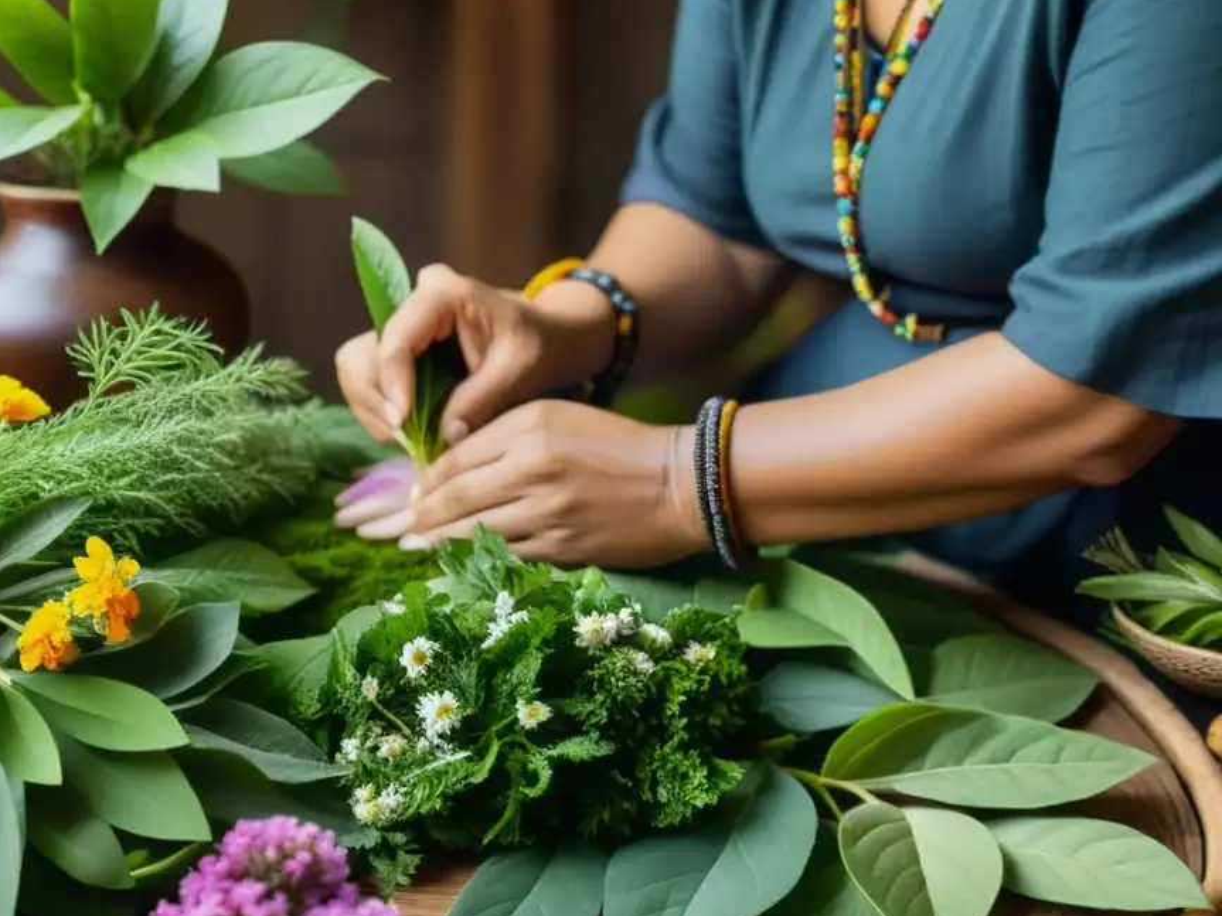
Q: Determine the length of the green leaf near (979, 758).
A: 6.1 inches
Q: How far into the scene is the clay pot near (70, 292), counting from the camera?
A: 49.7 inches
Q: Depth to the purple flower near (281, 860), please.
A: 36.8 inches
